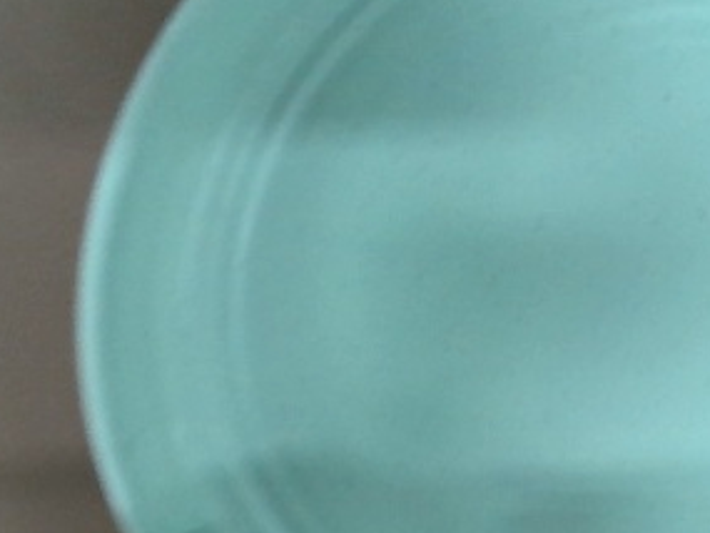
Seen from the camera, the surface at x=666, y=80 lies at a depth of 15.2 centimeters.
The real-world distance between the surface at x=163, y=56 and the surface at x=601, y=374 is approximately 9.2 centimeters.
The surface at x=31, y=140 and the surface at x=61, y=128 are 0.6 centimeters apart.
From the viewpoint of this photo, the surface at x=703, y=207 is 15.8 centimeters away.
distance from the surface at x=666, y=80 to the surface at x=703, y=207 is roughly 2.3 centimeters
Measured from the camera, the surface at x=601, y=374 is 17.0 centimeters away.
